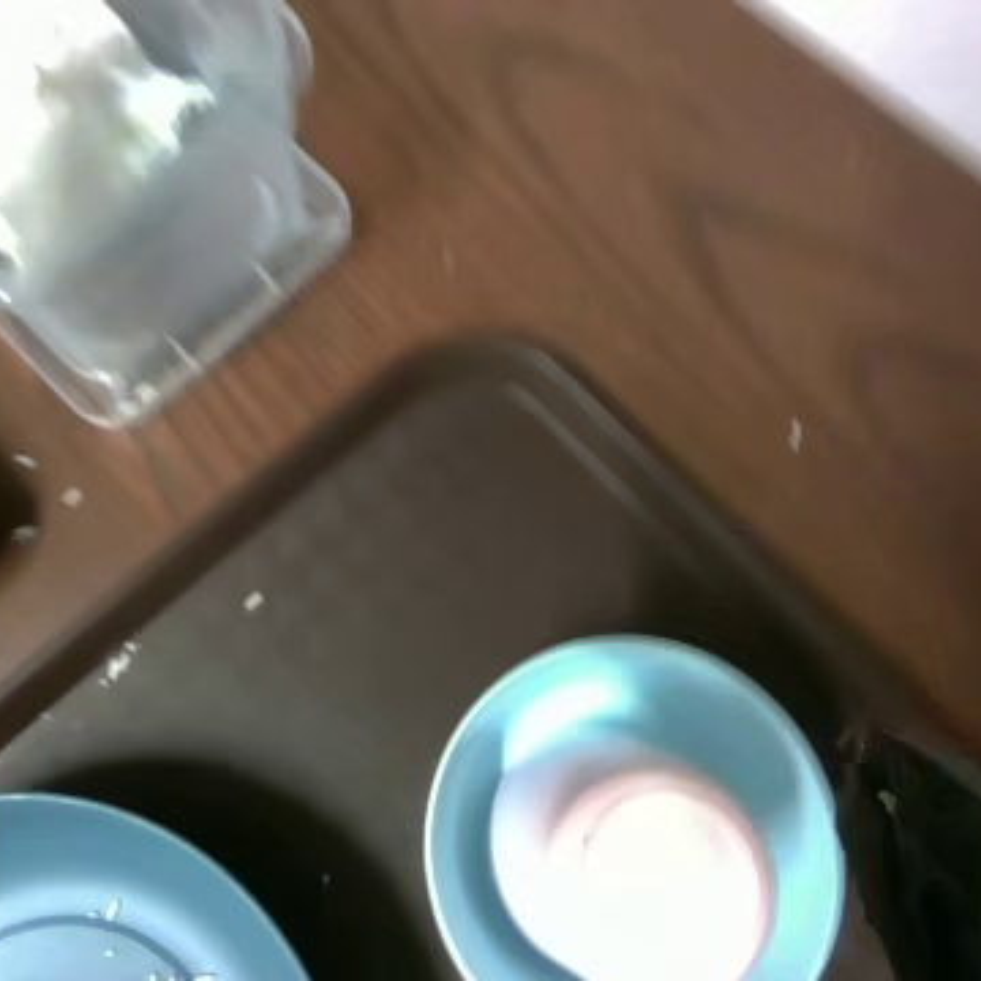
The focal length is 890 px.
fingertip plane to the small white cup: 0.088 m
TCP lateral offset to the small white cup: 0.057 m right
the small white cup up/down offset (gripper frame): 0.100 m down
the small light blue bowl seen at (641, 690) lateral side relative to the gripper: Right
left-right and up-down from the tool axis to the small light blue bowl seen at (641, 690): 0.075 m right, 0.099 m down
